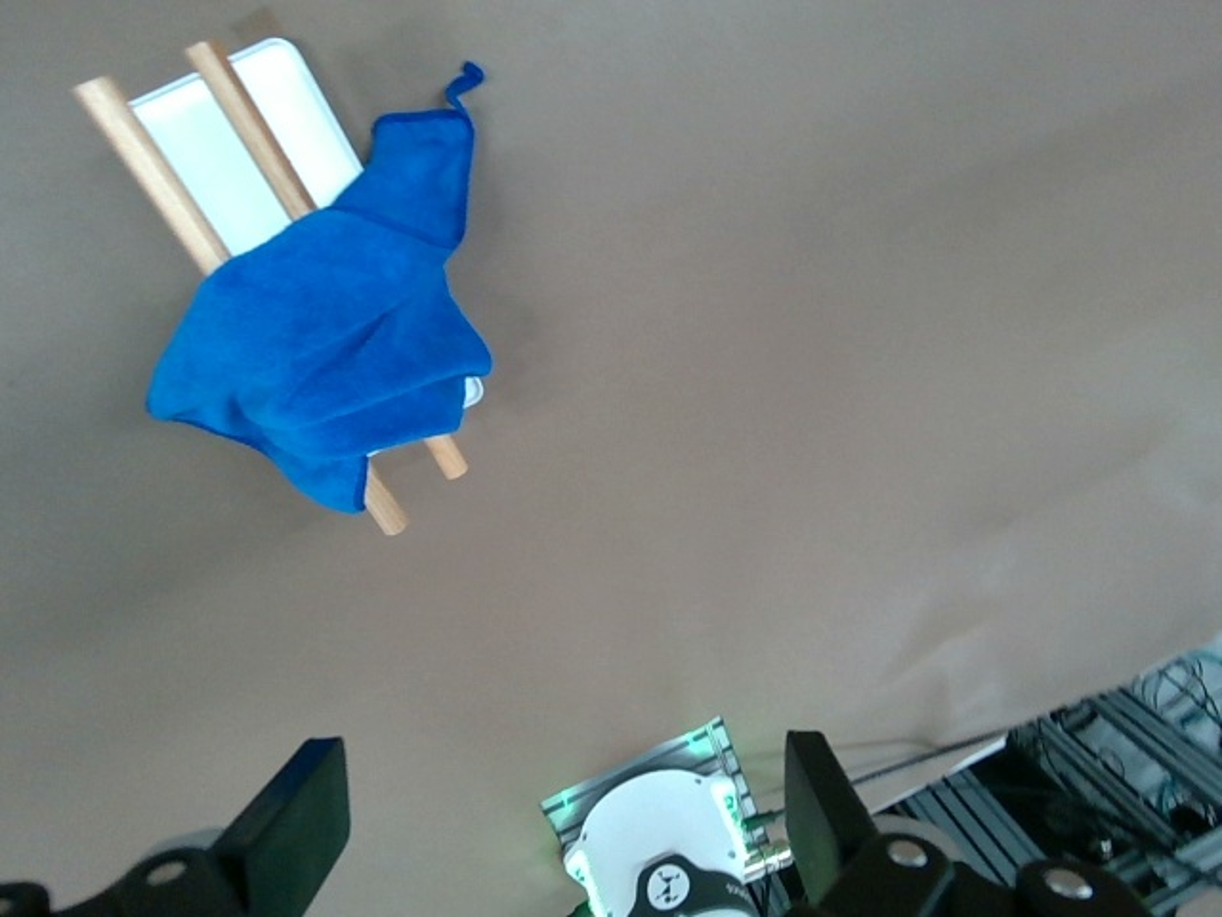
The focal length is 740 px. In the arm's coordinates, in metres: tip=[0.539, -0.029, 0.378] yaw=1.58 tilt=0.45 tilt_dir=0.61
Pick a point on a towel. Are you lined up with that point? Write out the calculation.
Towel: at (325, 352)
Going straight down, the gripper lands at: (460, 362)
Offset right in the picture ≈ -0.066 m
Offset up in the picture ≈ 0.025 m
Picture right, in the arm's axes = (cos(yaw), sin(yaw)) = (cos(1.58), sin(1.58)) = (-0.009, 1.000)
Picture up, in the arm's axes = (-sin(yaw), cos(yaw)) = (-1.000, -0.009)
Move = offset right * picture right + offset up * picture up = -0.066 * (-0.009, 1.000) + 0.025 * (-1.000, -0.009) = (-0.024, -0.066) m
Goal = tip + move = (0.539, -0.029) + (-0.024, -0.066) = (0.515, -0.095) m
Distance to move = sqrt((-0.024)^2 + (-0.066)^2) = 0.070 m
Lined up (within 0.02 m)? 0.070 >= 0.02, so no
